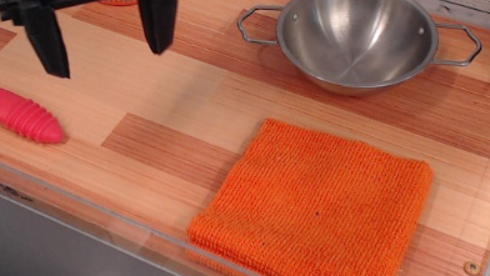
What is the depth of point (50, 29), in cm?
37.9
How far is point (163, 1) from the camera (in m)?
0.390
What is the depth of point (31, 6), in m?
0.368
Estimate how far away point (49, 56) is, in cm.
39.0
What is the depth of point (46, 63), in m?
0.393
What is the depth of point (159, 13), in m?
0.394
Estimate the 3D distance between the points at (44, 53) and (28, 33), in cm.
1.5
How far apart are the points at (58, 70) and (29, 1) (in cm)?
4.6
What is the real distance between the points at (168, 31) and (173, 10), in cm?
1.4
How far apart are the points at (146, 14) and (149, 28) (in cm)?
0.8
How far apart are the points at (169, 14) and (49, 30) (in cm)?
6.2
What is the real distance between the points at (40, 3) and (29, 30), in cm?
1.7
